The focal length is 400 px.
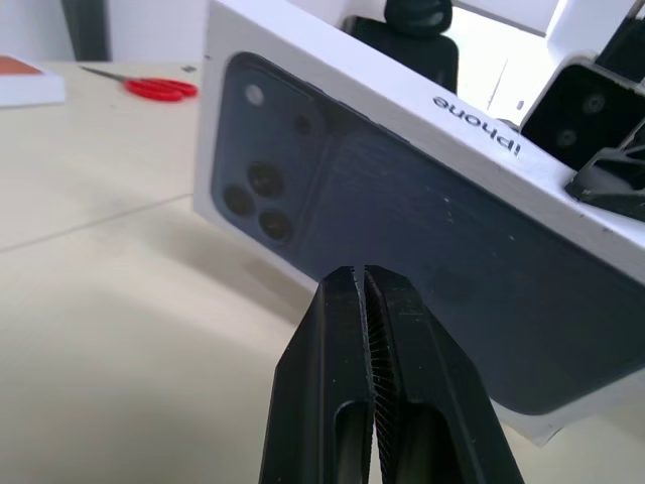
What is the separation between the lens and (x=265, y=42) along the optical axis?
0.414 ft

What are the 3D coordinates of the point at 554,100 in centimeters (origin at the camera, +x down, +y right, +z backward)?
(-6.7, 10.6, -18.3)

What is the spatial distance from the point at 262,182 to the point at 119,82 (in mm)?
456

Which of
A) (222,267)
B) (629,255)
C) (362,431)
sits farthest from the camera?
(222,267)

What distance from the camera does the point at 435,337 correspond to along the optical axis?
66 mm

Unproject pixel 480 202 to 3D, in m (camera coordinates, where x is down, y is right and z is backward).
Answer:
(-0.013, 0.046, -0.119)

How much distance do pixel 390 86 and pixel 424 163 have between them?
0.083 ft

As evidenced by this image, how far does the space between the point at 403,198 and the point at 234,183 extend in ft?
0.247

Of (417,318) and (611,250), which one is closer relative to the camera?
(417,318)

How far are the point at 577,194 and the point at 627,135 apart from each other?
94mm

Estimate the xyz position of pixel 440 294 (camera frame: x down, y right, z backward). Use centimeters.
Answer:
(1.8, 3.9, -13.7)

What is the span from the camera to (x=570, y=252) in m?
0.114

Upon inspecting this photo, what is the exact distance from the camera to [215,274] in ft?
0.751

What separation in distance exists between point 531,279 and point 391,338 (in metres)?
0.078

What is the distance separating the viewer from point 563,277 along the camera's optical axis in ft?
0.387

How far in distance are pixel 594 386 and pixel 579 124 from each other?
117 mm

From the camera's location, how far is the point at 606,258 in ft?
0.361

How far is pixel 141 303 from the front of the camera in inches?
7.80

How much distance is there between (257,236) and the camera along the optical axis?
0.179 m

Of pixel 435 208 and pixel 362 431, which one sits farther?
pixel 435 208

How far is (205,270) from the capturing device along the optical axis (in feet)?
0.757

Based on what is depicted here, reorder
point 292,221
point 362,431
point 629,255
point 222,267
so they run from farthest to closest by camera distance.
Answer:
point 222,267
point 292,221
point 629,255
point 362,431

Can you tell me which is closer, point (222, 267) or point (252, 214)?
point (252, 214)
